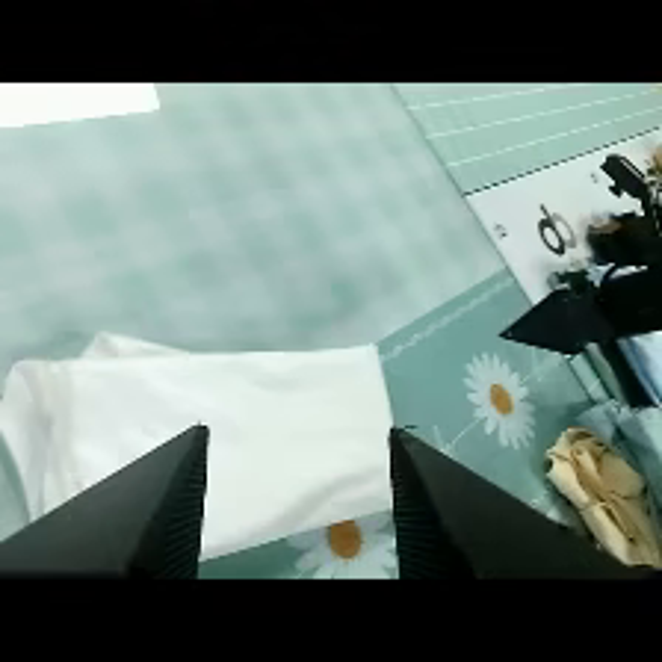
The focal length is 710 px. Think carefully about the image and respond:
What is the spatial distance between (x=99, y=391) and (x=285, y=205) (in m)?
0.315

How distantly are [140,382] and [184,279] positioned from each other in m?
0.116

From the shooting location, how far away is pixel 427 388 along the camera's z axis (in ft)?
2.522

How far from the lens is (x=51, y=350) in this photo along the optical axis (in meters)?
0.526

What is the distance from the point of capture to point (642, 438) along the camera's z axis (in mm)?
860

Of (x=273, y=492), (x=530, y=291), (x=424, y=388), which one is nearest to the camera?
(x=273, y=492)

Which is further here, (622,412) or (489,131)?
(489,131)

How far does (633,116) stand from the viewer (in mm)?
1569

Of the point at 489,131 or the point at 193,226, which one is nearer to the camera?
the point at 193,226

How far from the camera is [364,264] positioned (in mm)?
792

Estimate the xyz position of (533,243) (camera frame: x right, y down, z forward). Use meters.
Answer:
(0.328, -0.144, 1.038)

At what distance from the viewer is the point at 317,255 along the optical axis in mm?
752

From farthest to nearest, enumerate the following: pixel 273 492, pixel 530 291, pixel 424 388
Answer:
pixel 530 291 > pixel 424 388 > pixel 273 492

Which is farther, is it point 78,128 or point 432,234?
point 432,234

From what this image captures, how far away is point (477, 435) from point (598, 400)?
0.927 ft

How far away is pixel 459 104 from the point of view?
1.095 m

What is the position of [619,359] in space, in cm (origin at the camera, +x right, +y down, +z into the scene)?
(45.8, 2.4, 104.7)

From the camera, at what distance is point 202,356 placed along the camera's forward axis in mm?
606

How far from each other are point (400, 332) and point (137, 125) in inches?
13.56

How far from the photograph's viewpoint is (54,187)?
591mm

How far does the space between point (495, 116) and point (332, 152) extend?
433 millimetres

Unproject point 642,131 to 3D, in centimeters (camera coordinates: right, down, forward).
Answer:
(73.4, -46.4, 156.0)

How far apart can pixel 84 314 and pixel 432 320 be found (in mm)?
417
